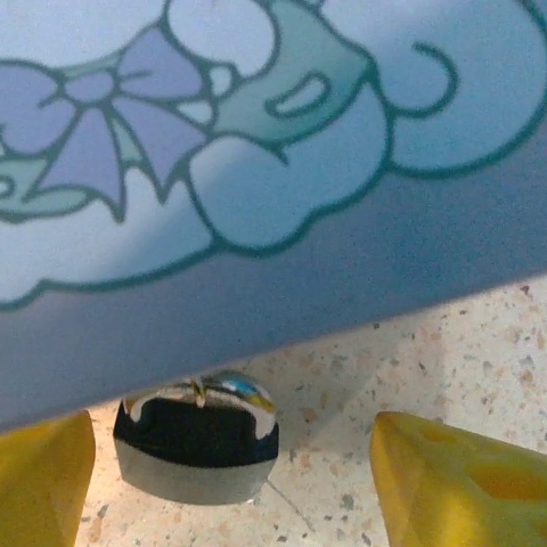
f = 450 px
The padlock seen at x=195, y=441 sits 3.2 inches from the camera.
